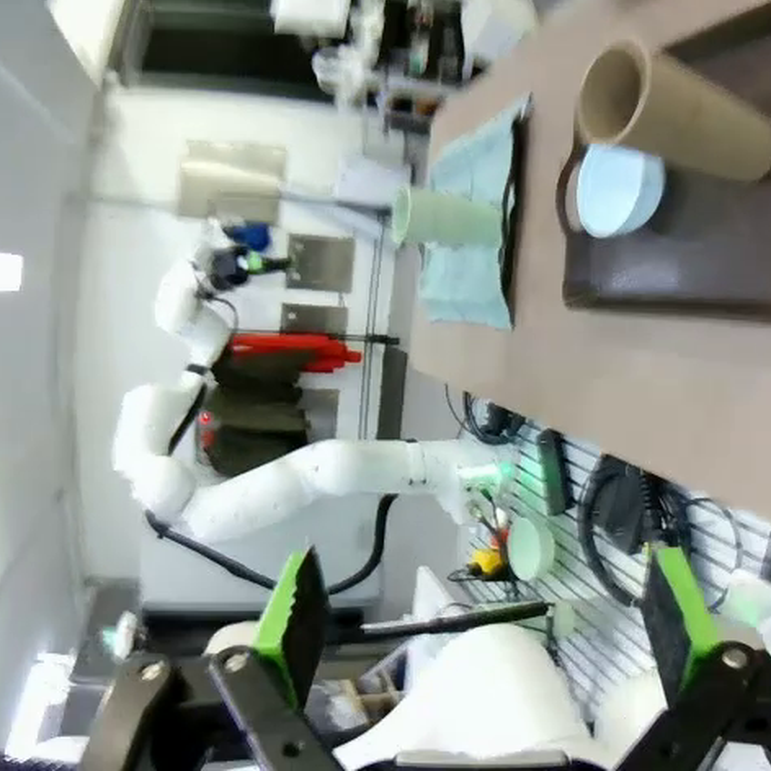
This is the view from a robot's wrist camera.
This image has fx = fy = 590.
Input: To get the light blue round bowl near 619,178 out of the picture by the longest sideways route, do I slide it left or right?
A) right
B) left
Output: B)
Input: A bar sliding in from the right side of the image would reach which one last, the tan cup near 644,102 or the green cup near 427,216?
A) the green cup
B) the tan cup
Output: A)
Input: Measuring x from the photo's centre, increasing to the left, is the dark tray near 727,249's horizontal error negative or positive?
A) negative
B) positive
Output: A)
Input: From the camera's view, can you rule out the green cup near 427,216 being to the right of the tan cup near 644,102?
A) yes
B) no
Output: A)
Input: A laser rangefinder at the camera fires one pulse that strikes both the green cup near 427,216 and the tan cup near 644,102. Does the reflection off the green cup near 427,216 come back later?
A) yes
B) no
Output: A)
